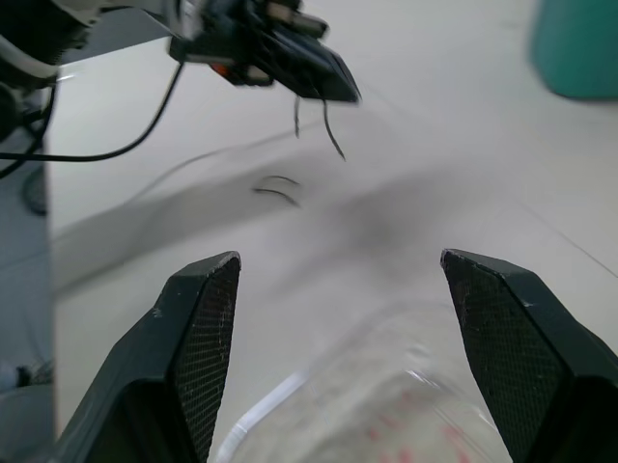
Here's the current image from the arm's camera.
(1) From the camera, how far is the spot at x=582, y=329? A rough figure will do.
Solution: 6 cm
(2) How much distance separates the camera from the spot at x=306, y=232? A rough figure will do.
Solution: 33 cm
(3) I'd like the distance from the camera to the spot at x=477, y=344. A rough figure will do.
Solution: 8 cm
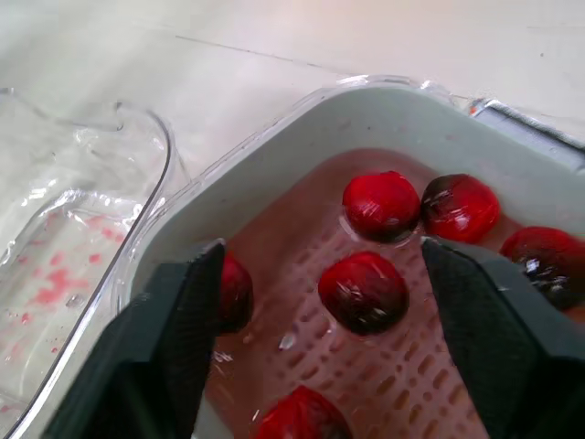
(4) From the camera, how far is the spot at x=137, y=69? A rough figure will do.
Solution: 29 cm
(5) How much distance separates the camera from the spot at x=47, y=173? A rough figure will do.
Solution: 24 cm
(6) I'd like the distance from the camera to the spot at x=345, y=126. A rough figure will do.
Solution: 15 cm
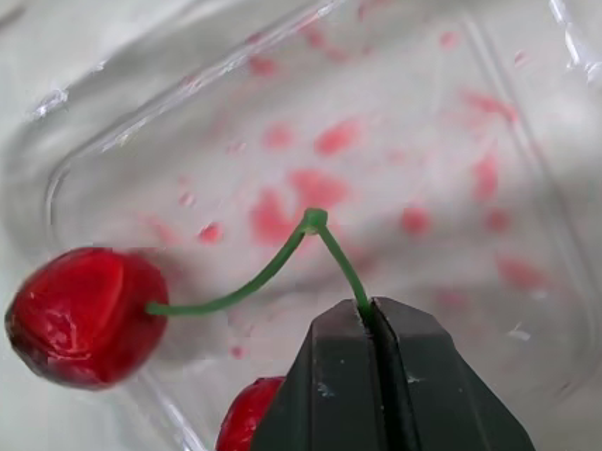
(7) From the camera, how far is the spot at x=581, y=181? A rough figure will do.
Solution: 11 cm
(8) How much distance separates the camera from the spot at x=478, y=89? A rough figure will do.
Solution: 11 cm
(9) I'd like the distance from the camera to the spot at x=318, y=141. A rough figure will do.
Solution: 11 cm
